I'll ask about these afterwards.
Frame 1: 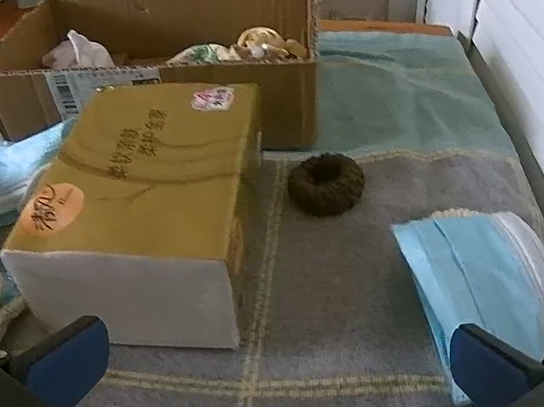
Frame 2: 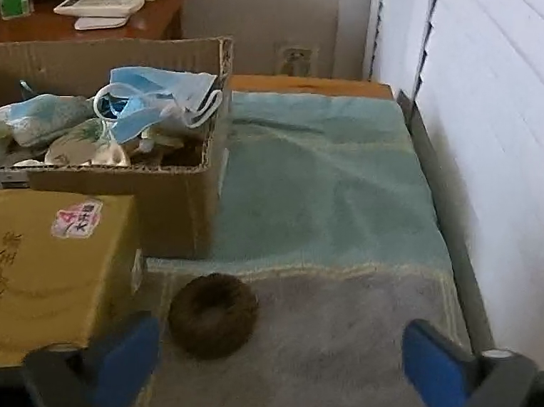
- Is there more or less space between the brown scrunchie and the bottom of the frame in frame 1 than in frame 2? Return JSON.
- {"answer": "more"}
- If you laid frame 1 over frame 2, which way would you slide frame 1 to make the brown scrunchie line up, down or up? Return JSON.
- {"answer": "down"}
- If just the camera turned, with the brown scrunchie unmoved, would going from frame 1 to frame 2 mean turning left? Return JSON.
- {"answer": "no"}
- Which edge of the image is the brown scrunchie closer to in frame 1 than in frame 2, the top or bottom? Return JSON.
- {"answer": "top"}
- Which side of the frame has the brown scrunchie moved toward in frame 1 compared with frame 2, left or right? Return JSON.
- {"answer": "right"}
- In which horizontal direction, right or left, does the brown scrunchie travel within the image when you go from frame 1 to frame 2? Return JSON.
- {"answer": "left"}
